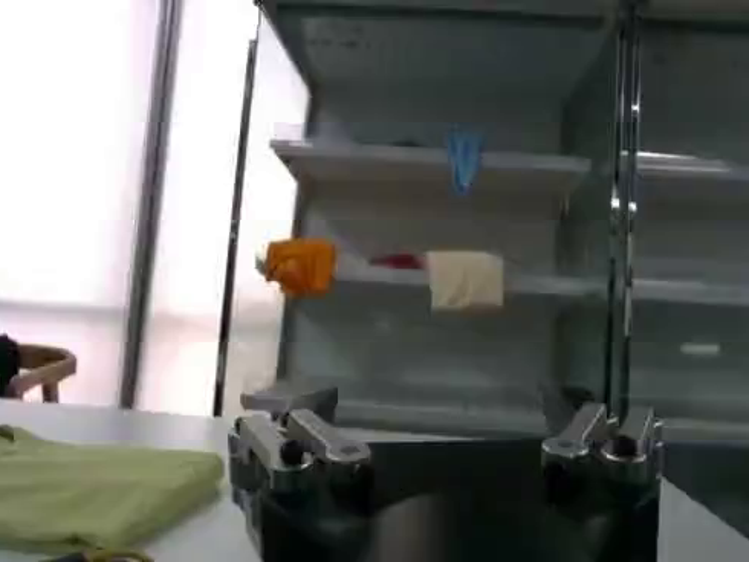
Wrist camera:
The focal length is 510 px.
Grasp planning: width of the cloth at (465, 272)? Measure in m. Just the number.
0.19
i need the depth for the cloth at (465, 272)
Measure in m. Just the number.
1.33
